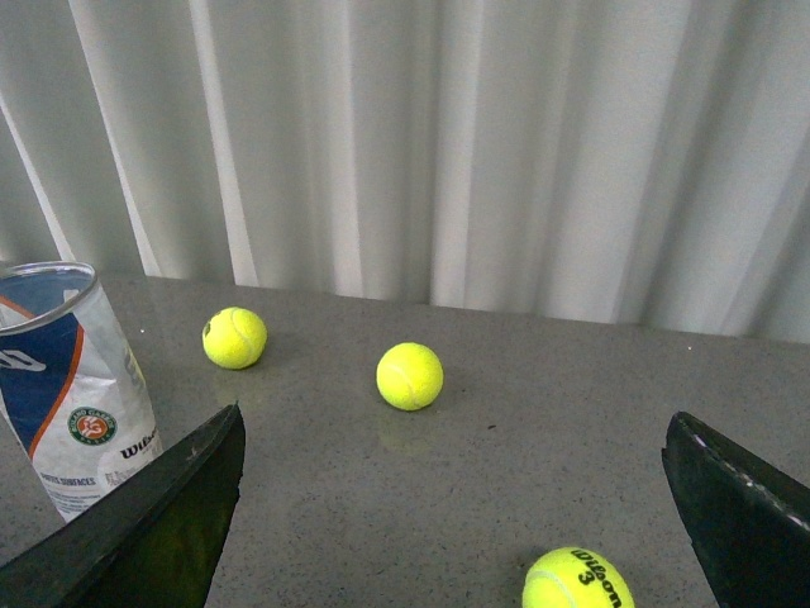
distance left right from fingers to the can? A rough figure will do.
20 cm left
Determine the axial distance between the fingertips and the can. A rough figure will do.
15 cm
